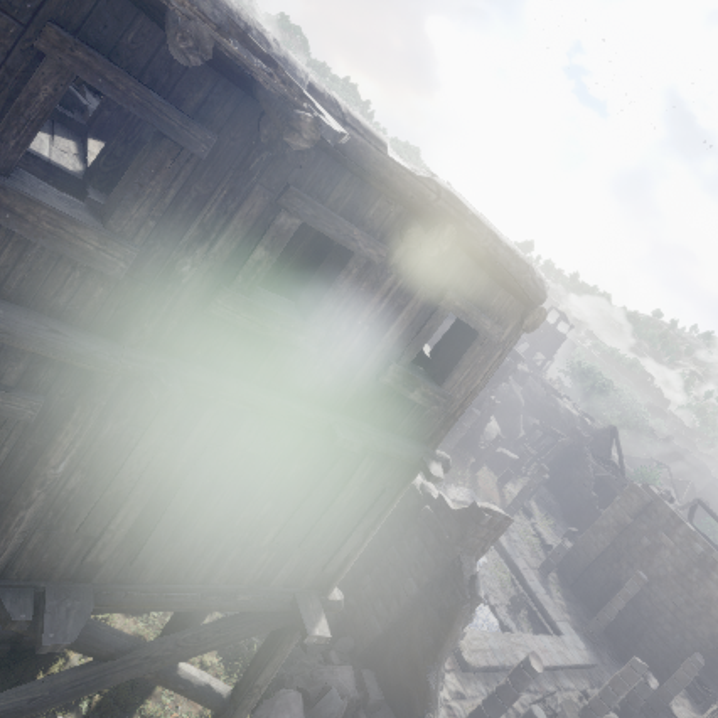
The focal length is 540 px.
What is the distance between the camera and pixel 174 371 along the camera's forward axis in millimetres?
5312

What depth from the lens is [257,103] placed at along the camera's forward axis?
173 inches

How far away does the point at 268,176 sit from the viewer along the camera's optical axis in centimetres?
477

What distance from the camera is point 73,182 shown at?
805cm

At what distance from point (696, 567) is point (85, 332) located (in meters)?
30.5

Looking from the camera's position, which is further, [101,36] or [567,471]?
[567,471]

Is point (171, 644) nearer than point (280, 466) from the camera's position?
No

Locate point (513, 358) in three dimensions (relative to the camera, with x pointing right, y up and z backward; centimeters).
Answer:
(996, 22, -3409)

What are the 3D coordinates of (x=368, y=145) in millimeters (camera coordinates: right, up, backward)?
(98, 2045, -4923)

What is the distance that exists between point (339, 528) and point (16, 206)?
228 inches

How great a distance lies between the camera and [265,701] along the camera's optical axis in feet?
39.6

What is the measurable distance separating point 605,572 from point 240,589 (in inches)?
1083

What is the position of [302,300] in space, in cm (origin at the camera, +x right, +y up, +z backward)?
(-60, 67, -591)

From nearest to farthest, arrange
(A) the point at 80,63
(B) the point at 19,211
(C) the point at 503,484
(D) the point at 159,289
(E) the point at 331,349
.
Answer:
(A) the point at 80,63 → (B) the point at 19,211 → (D) the point at 159,289 → (E) the point at 331,349 → (C) the point at 503,484

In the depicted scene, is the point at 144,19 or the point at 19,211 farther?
the point at 19,211

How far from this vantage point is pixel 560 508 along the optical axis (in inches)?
1603

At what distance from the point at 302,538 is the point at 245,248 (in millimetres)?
4411

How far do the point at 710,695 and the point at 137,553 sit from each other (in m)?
33.3

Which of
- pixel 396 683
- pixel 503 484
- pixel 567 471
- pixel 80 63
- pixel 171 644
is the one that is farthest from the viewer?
pixel 567 471

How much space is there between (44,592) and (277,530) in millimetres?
2533

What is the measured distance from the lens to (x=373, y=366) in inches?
259

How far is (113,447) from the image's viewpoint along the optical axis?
559 cm

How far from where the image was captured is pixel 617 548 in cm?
2932
